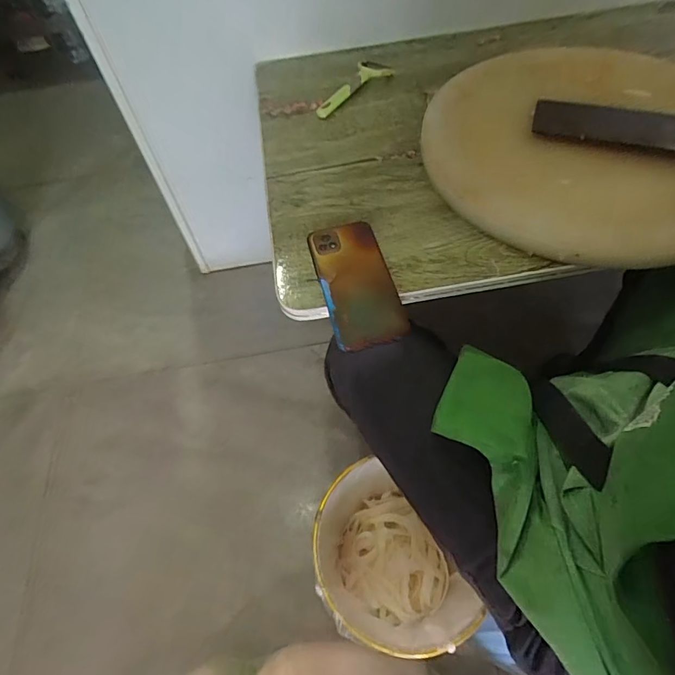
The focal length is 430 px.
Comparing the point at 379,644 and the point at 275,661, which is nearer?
the point at 379,644

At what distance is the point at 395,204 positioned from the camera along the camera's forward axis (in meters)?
0.543

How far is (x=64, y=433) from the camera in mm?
951

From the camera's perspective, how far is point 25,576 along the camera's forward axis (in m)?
0.802

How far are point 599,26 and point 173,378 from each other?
104.8 cm

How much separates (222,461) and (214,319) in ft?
1.288

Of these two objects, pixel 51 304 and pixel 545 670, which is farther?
pixel 51 304

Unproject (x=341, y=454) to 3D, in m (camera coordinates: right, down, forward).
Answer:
(0.007, 0.244, 0.904)

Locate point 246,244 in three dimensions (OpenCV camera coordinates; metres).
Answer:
(-0.238, -0.244, 1.131)

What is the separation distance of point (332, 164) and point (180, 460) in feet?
2.180

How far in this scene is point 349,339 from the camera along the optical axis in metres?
0.436

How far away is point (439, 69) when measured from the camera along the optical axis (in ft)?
2.331

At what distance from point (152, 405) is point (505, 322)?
80.7 cm

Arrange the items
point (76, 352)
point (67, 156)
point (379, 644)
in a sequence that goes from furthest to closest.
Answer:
point (67, 156) → point (76, 352) → point (379, 644)

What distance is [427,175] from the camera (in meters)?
0.575

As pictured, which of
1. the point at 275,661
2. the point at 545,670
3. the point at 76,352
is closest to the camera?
the point at 545,670

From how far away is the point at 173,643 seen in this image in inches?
29.34

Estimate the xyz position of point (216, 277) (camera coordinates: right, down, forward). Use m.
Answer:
(-0.327, -0.160, 1.164)

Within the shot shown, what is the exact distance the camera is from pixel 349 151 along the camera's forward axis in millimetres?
611

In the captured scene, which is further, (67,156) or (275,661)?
(67,156)

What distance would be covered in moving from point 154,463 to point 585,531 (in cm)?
80.8

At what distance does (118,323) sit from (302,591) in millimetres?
805

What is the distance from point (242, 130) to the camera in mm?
950
